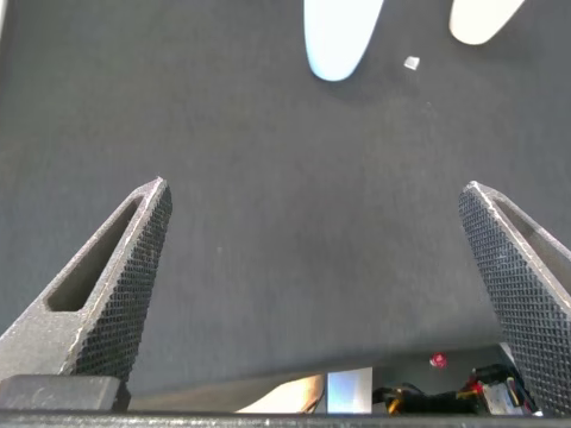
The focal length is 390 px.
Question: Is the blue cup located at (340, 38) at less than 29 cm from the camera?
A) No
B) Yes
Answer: A)

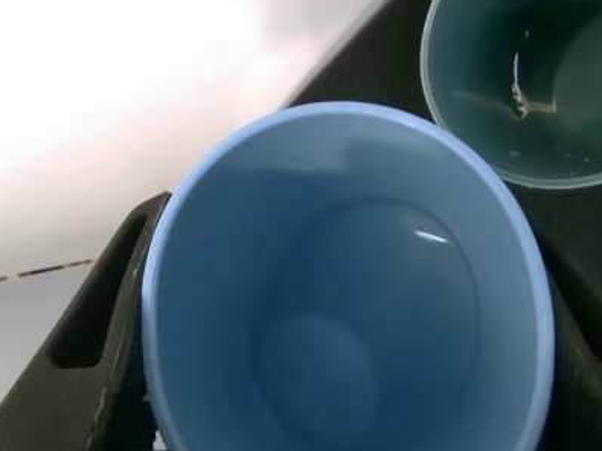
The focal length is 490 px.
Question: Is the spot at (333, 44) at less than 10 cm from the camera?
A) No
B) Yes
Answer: A)

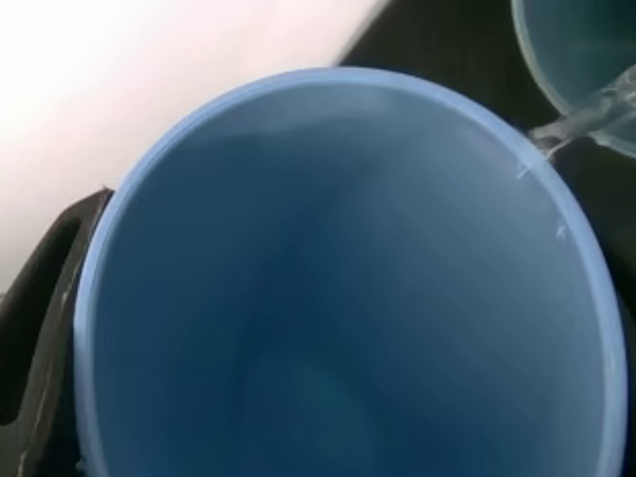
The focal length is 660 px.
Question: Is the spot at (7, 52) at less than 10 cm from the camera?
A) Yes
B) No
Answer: B)

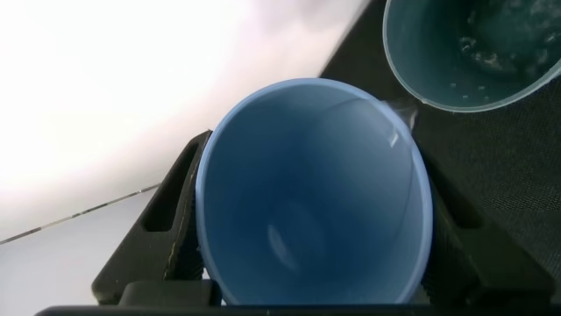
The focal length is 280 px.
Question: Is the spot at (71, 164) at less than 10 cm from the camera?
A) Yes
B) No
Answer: B)

